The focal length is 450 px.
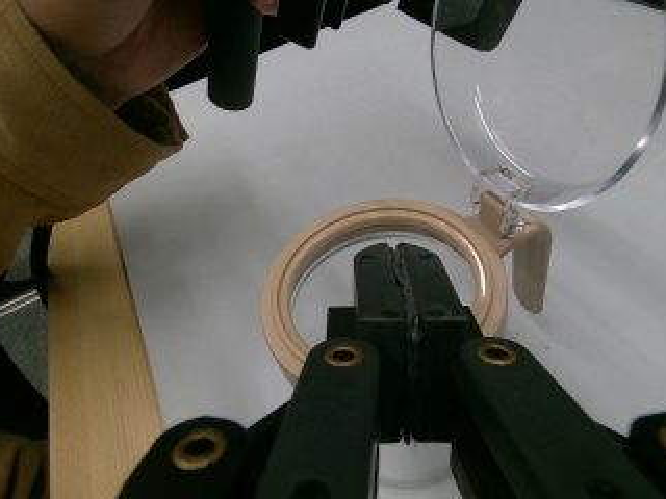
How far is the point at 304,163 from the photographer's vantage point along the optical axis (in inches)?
13.61

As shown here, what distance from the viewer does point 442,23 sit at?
0.158 meters

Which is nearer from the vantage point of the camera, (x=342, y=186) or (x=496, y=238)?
(x=496, y=238)

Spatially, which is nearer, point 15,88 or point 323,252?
point 323,252

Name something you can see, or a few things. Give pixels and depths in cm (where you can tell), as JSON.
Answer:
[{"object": "small hinge", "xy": [508, 213], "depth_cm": 14.8}, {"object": "tan ring", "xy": [279, 292]}]

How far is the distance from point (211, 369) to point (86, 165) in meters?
0.118

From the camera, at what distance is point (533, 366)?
0.065 metres

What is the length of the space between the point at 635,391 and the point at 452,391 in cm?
16.6

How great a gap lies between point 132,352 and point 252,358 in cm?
7.6

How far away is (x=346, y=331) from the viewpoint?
85 millimetres

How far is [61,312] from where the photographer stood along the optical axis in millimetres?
297

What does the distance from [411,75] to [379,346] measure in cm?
36.9

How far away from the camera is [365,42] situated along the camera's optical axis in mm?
455

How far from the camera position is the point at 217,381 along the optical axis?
0.238 metres

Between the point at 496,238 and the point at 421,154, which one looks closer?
the point at 496,238

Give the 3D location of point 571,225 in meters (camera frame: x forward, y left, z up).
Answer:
(0.256, -0.139, 0.014)

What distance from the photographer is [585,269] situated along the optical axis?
23.5 cm

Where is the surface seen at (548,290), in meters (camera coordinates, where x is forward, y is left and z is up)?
(0.232, -0.113, -0.021)
